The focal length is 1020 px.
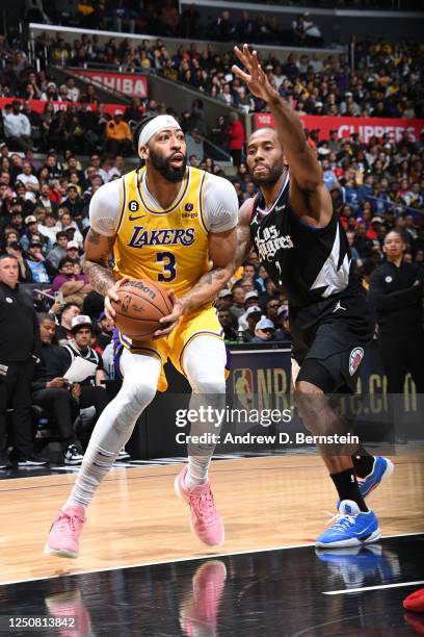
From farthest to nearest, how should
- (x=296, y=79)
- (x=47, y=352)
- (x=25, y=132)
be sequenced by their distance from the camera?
1. (x=296, y=79)
2. (x=25, y=132)
3. (x=47, y=352)

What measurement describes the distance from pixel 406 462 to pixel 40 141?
1128 cm

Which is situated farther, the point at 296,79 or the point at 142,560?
the point at 296,79

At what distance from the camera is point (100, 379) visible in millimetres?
10727

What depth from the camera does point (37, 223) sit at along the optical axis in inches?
584

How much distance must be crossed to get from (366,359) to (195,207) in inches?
260

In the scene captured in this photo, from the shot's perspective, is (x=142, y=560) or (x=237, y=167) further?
(x=237, y=167)

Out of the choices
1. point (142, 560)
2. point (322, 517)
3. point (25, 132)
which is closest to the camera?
point (142, 560)

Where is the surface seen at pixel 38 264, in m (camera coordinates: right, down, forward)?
(-2.28, -0.70, 13.43)

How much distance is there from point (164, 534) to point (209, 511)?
0.72m

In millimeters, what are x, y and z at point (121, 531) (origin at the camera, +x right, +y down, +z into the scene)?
(-549, 1283, 6156)

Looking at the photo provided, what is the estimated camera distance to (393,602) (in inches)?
159

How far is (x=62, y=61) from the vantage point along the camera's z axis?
74.3 feet

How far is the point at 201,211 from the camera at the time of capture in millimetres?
5453

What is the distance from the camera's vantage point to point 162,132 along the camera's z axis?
542cm

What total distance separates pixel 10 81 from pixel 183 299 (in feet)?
51.0

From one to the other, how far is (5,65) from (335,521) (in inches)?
640

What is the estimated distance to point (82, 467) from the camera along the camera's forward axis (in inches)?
204

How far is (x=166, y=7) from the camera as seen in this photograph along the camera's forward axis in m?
27.4

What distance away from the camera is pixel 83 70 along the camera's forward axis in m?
22.8

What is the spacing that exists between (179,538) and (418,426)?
20.4ft

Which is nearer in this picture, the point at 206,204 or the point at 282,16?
the point at 206,204

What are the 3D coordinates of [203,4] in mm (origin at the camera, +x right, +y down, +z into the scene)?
(-256, -9076, 29547)
